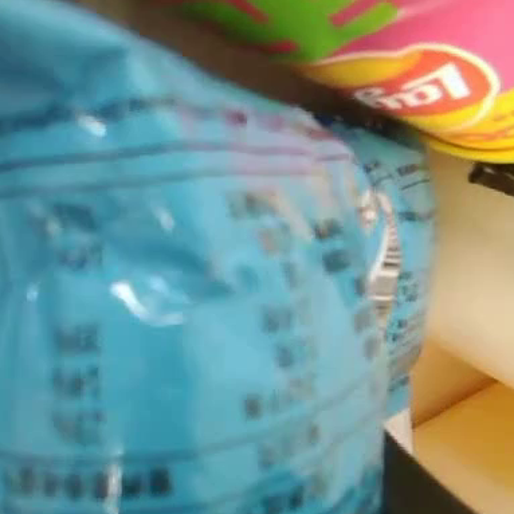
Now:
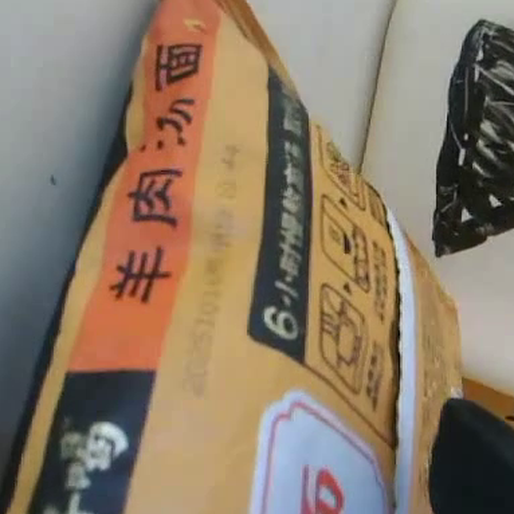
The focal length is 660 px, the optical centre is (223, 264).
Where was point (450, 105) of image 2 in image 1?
out of view
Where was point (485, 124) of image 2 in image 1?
out of view
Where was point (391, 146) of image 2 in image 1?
out of view
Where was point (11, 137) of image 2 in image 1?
out of view
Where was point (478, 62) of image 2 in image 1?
out of view
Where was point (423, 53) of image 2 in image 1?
out of view
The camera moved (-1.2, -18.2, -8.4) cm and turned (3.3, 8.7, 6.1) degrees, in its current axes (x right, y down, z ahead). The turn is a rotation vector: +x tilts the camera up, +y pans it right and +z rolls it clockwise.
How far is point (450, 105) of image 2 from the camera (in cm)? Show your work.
Match in image 1: out of view, so can't triangulate
Estimated depth ≈ 21.7 cm
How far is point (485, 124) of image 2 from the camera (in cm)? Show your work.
Match in image 1: out of view, so can't triangulate
Estimated depth ≈ 20.9 cm
